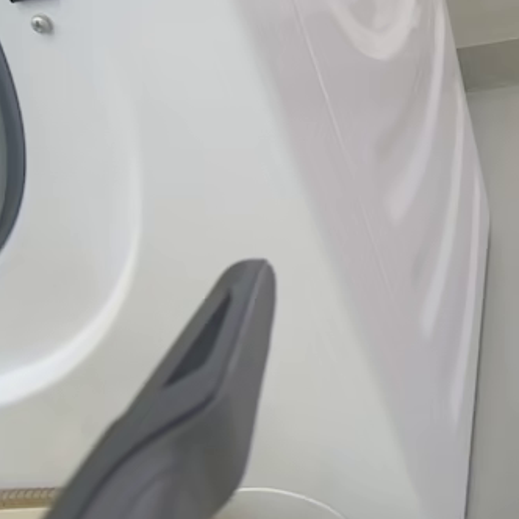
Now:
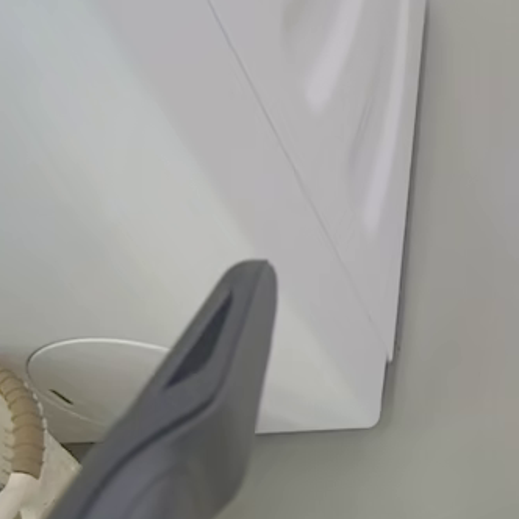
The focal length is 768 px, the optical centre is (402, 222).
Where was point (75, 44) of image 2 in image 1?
[321, 309]
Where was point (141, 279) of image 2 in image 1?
[312, 448]
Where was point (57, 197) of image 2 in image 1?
[274, 392]
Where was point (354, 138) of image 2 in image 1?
[446, 348]
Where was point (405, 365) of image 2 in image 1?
out of view
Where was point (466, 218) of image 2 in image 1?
out of view
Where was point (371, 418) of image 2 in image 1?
out of view
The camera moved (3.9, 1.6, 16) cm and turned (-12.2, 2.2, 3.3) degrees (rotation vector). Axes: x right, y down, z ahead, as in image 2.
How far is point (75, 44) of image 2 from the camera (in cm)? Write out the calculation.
Match in image 1: (321, 309)
Lens distortion: small
Corrected for the turn = (321, 309) rotated by (12.2, -2.2, -3.3) degrees = (292, 150)
Disparity in x = 292 − 75 = 217 px
Pixels from centre = 292 − 402 = -110 px
Depth = (focal length × move right − pixels from centre × move ahead) ÷ disparity = (768 × 3.9 − (-110) × 16) ÷ 217 = (2995.2 − (-1760)) ÷ 217 = 4755.2 ÷ 217 = 21.9 cm
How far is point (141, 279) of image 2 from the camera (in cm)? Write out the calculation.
Match in image 1: (312, 448)
Lens distortion: small
Corrected for the turn = (312, 448) rotated by (12.2, -2.2, -3.3) degrees = (294, 284)
Disparity in x = 294 − 141 = 153 px
Pixels from centre = 294 − 402 = -108 px
Depth = (focal length × move right − pixels from centre × move ahead) ÷ disparity = (768 × 3.9 − (-108) × 16) ÷ 153 = (2995.2 − (-1728)) ÷ 153 = 4723.2 ÷ 153 = 30.9 cm
